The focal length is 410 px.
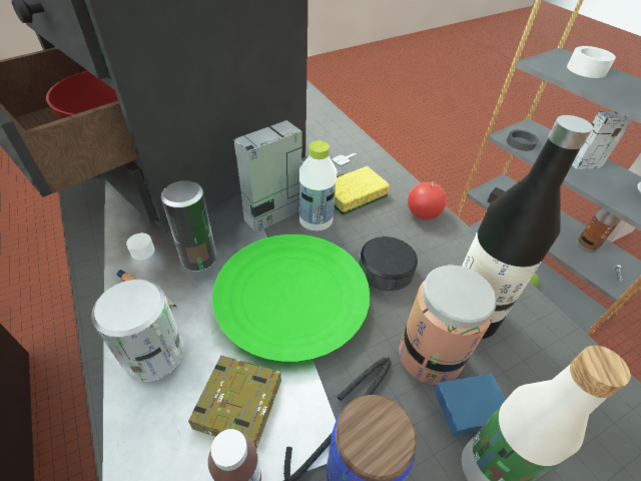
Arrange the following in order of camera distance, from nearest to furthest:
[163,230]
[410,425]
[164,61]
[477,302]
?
[410,425]
[477,302]
[164,61]
[163,230]

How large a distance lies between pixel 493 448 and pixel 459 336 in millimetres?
103

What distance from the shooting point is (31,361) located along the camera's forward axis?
51.63 inches

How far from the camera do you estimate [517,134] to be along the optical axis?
1.396 m

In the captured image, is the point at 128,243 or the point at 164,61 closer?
the point at 164,61

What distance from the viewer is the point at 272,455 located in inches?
17.16

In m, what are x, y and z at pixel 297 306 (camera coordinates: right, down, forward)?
(-0.031, 0.092, 0.567)

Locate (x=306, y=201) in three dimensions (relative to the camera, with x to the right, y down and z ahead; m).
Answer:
(-0.021, -0.061, 0.644)

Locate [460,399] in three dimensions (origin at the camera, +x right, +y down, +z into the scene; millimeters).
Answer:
(162, 184, 469)

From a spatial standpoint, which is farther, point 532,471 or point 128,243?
point 128,243

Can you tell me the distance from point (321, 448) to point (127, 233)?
1.471 ft

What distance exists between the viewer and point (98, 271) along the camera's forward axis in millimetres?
605

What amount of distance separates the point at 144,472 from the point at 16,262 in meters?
1.558

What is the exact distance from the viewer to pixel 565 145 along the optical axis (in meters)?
0.361

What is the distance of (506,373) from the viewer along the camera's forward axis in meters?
0.516

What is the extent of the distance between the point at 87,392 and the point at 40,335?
1.134 metres

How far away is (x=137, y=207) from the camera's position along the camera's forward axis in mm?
663

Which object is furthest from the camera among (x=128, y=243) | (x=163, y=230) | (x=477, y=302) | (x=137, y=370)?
(x=163, y=230)

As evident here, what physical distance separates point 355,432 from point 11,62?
0.692 metres

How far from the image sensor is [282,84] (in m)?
0.672

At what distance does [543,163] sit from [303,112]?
1.525 feet

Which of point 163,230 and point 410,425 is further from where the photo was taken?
point 163,230

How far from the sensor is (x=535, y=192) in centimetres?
39.9
